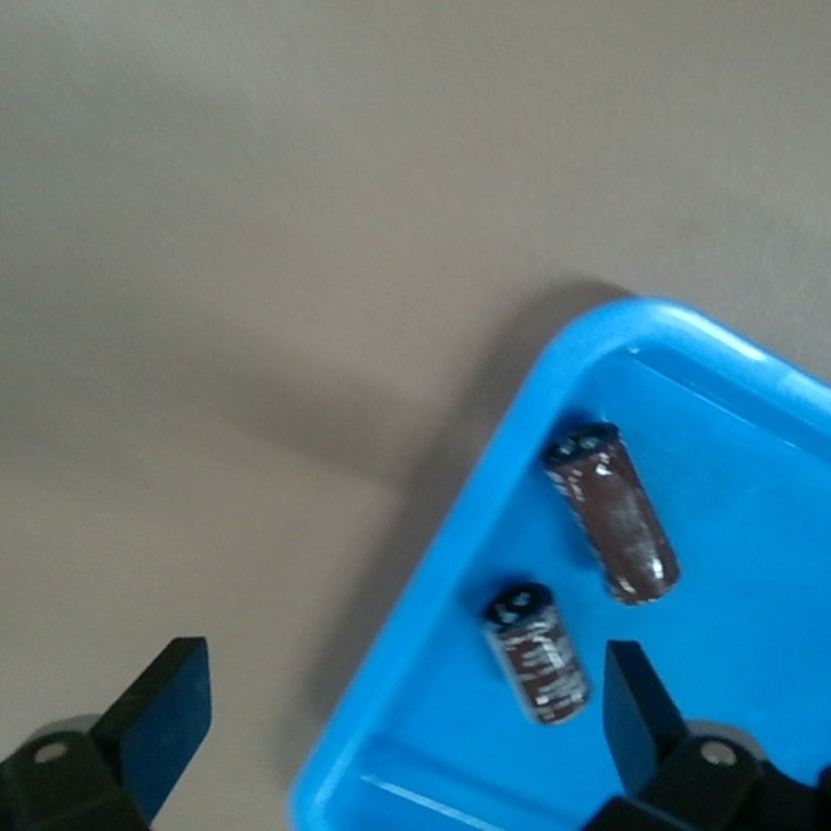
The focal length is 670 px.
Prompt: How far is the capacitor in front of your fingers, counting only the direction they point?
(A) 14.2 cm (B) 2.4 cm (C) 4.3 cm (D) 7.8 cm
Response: D

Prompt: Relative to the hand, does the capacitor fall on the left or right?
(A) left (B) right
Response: B

